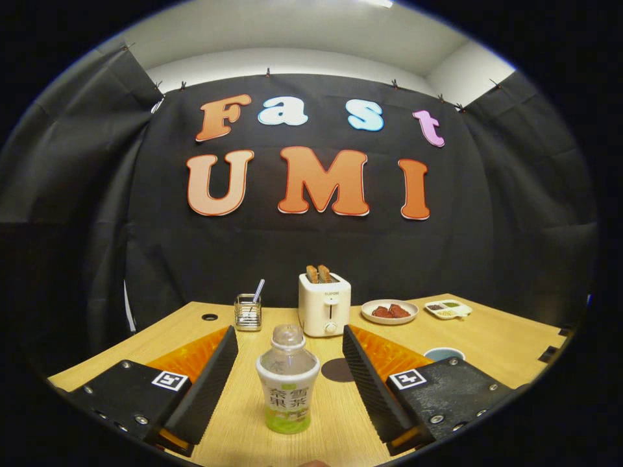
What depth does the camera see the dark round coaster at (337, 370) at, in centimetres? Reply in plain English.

From where the picture was taken, the dark round coaster at (337, 370) is about 31.0 centimetres away.

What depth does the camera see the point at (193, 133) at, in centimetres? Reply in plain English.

From where the picture was taken, the point at (193, 133) is about 77.1 centimetres away.

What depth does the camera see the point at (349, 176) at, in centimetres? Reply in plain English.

From where the picture was taken, the point at (349, 176) is about 78.9 centimetres away.

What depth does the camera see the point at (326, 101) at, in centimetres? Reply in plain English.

From where the picture was taken, the point at (326, 101) is about 84.7 centimetres away.

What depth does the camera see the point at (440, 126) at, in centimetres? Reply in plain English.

From where the picture was taken, the point at (440, 126) is about 92.0 centimetres away.

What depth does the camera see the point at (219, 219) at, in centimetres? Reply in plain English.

From where the picture was taken, the point at (219, 219) is about 74.5 centimetres away.

